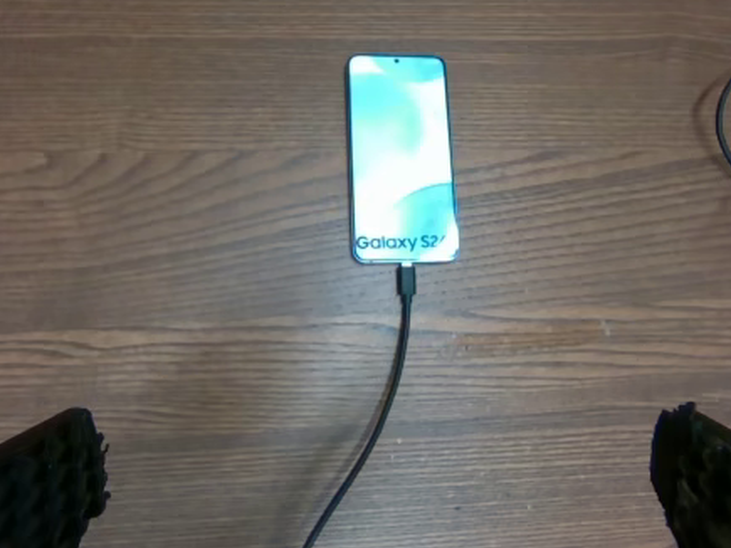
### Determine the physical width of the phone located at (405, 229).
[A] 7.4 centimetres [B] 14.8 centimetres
A

